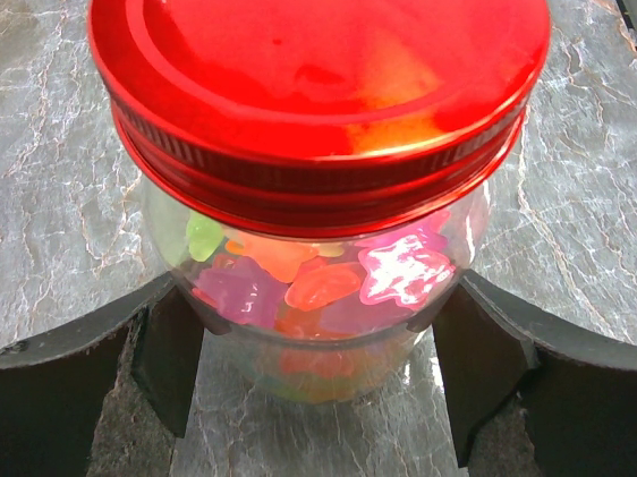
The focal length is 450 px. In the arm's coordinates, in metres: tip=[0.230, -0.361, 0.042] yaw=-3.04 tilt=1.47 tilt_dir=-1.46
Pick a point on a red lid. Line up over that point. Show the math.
Red lid: at (311, 85)
Going straight down, the gripper lands at: (321, 262)
Offset right in the image ~ 0.010 m (measured in the arm's xy plane; from this camera angle, the point appears left of the landing spot)
Offset up in the image ~ -0.028 m (measured in the arm's xy plane; from this camera angle, the point appears above the landing spot)
Image right, in the arm's axes = (cos(yaw), sin(yaw)) = (cos(-3.04), sin(-3.04)) = (-0.995, -0.101)
Image up, in the arm's axes = (-sin(yaw), cos(yaw)) = (0.101, -0.995)
Move = offset right * image right + offset up * image up = 0.010 * (-0.995, -0.101) + (-0.028) * (0.101, -0.995) = (-0.013, 0.027) m
New position = tip + move = (0.230, -0.361) + (-0.013, 0.027) = (0.217, -0.334) m
Distance to move = sqrt((-0.013)**2 + 0.027**2) = 0.030 m
Lined up already (within 0.02 m)? 0.030 >= 0.02, so no
